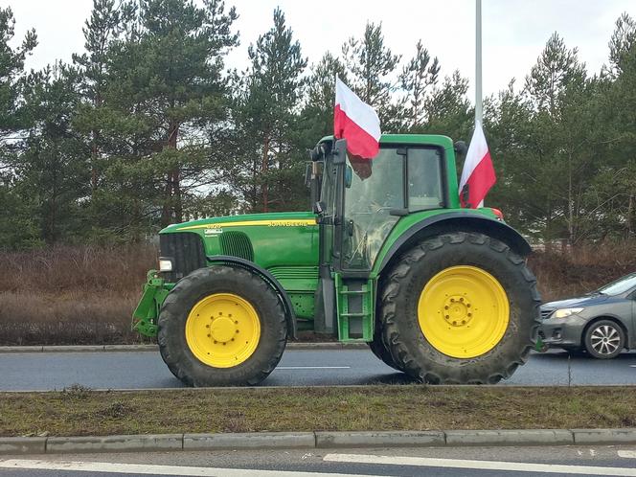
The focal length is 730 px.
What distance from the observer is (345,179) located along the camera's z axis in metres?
8.23

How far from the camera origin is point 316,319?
27.8 ft

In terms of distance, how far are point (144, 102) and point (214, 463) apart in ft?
80.7

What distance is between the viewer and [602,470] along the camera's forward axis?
5422mm

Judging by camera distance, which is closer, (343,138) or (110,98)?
(343,138)

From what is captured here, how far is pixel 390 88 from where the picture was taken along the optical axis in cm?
3012

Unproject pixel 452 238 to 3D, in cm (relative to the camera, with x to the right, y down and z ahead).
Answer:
(151, 1, 821)

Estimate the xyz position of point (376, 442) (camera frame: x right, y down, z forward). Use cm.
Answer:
(48, 166, 594)

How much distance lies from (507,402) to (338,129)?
11.7 ft

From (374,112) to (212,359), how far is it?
3357mm

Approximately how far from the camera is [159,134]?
94.7 feet

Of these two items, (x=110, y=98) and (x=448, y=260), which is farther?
(x=110, y=98)

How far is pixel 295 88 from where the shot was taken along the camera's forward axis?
29344 mm

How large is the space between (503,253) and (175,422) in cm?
411

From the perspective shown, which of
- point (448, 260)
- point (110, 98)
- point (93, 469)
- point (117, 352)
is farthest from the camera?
point (110, 98)

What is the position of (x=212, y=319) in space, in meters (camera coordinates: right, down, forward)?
(-1.18, 0.90, 8.12)

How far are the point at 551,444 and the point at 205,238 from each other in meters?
4.51

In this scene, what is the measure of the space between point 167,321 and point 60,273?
1542 centimetres

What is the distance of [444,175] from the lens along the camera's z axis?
859 cm

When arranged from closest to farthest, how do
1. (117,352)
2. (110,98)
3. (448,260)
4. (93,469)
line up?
(93,469) → (448,260) → (117,352) → (110,98)

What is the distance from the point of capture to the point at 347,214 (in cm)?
836

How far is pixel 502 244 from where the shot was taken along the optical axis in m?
8.32

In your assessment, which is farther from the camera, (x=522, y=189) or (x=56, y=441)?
(x=522, y=189)
